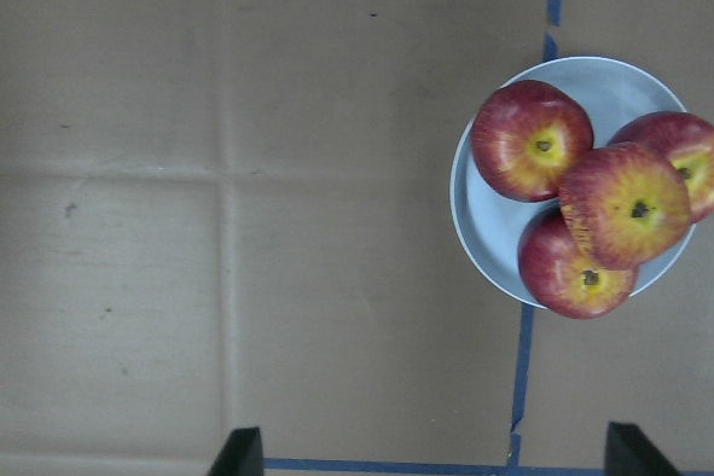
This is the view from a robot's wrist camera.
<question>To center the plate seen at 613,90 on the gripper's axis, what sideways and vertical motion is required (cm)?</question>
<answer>14.6 cm right, then 13.7 cm up</answer>
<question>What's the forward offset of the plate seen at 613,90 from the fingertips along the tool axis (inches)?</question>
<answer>10.2 in</answer>
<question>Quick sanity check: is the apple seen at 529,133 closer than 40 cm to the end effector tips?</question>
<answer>yes</answer>
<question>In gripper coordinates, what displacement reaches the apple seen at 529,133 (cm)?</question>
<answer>7.2 cm right, then 10.2 cm up, then 19.5 cm forward</answer>
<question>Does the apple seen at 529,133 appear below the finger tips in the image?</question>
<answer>no</answer>
